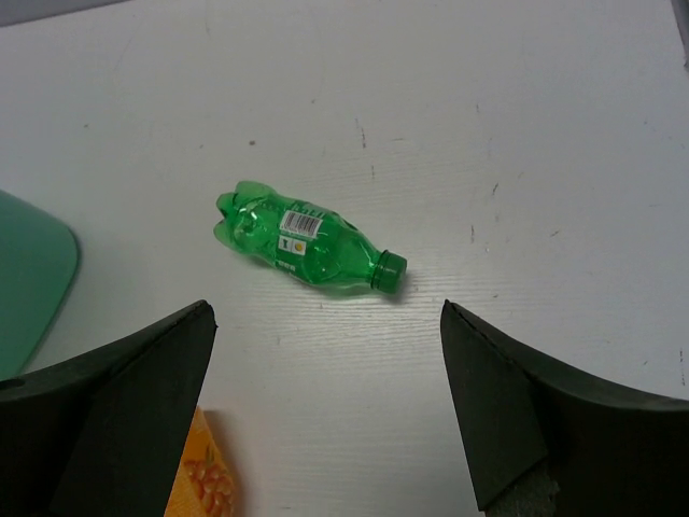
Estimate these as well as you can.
Q: How far would the fingers have to move in a straight line to touch the green bottle @ (301, 246)? I need it in centimetres. Answer in a sentence.
A: That's about 17.1 centimeters.
